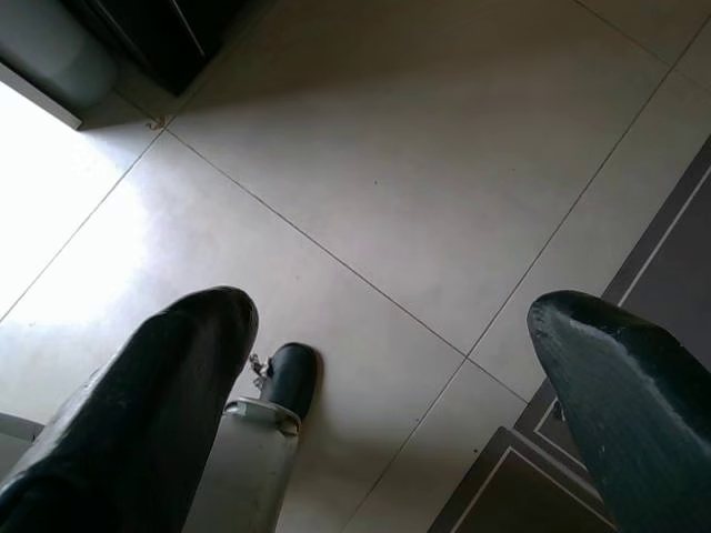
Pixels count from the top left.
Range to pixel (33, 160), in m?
0.704 metres
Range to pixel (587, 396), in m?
0.079 metres
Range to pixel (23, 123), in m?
0.710 metres
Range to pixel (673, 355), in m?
0.066 metres
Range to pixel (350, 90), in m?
0.765 metres
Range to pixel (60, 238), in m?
0.691 metres
